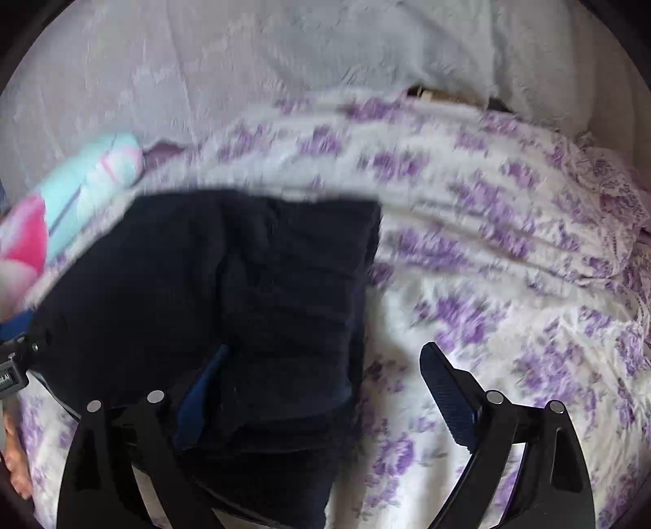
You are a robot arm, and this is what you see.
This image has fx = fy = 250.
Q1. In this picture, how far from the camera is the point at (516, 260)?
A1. 6.5 inches

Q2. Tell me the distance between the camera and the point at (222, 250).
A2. 4.9 inches

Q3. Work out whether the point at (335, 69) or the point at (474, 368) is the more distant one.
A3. the point at (335, 69)

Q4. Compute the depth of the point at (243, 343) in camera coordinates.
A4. 3.8 inches

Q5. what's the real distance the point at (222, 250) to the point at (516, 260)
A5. 8.5 inches

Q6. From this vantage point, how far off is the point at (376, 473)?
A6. 3.4 inches

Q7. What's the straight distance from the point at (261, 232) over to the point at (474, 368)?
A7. 5.4 inches

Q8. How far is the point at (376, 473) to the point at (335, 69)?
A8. 14.5 inches

